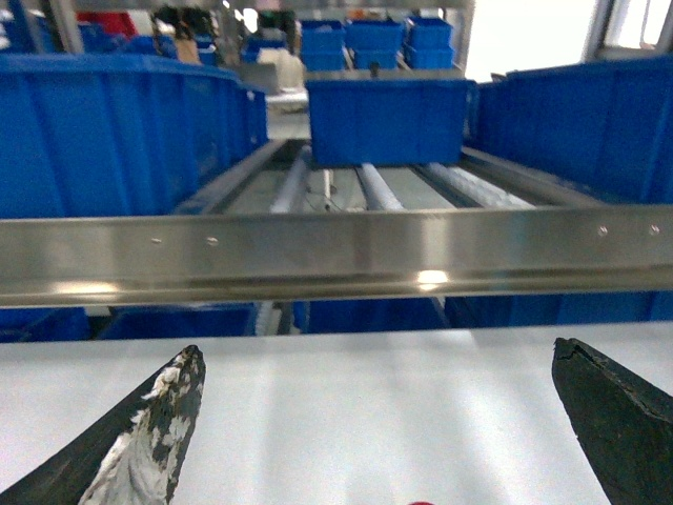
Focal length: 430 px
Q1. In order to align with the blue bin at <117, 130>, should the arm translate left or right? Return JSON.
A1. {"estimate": "left"}

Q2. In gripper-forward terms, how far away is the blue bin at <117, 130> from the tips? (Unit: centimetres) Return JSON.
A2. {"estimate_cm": 33.3}

